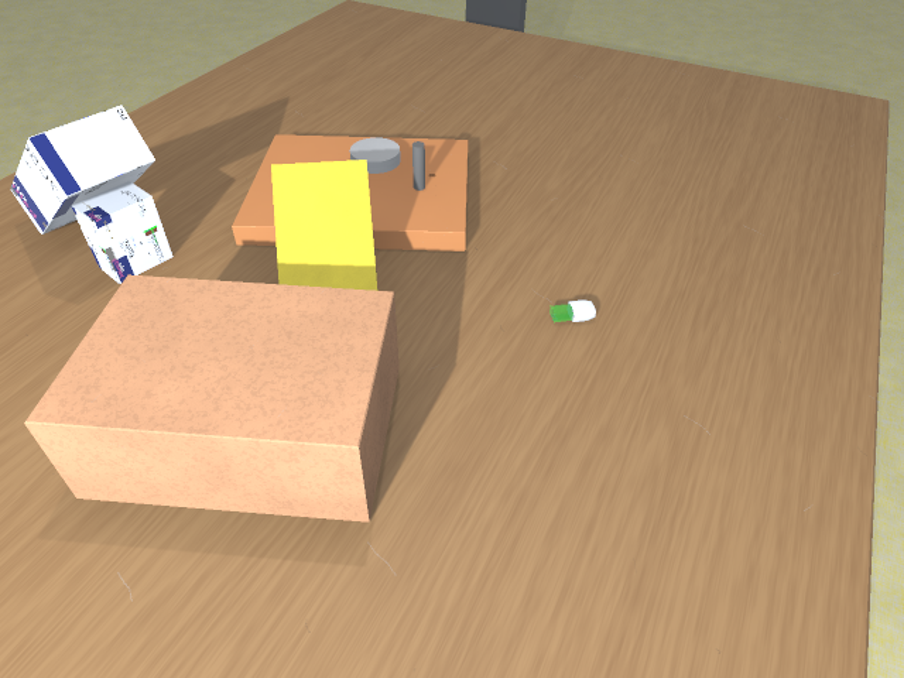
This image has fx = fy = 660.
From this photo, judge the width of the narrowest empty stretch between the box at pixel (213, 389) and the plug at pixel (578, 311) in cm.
12.3 centimetres
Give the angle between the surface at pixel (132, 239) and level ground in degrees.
90°
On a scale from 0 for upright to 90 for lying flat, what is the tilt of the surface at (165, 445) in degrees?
0°
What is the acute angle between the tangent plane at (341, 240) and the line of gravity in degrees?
51°
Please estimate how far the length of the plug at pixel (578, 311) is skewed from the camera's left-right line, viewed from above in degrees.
11°
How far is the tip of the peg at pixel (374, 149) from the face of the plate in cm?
1.2 centimetres
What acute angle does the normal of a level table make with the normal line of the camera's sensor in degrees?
46°
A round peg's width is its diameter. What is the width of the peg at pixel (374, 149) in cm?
4.8 centimetres
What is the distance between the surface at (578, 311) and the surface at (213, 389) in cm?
26.7 centimetres
